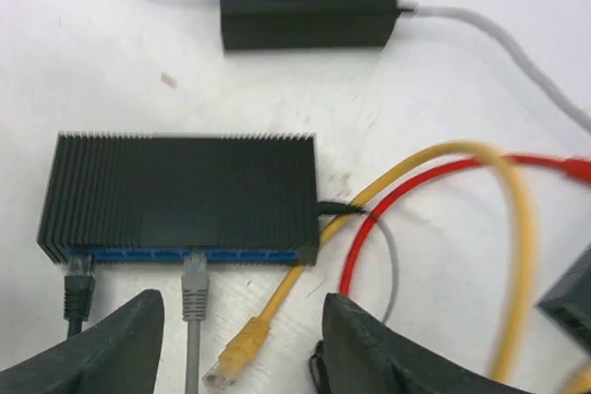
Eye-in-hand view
Measured sideways from the fingers, the position of the yellow plug seen at 240,353 is 0.2 centimeters left.
The forward distance from the fingertips along the approach axis to the yellow plug seen at 240,353 is 2.1 centimeters.
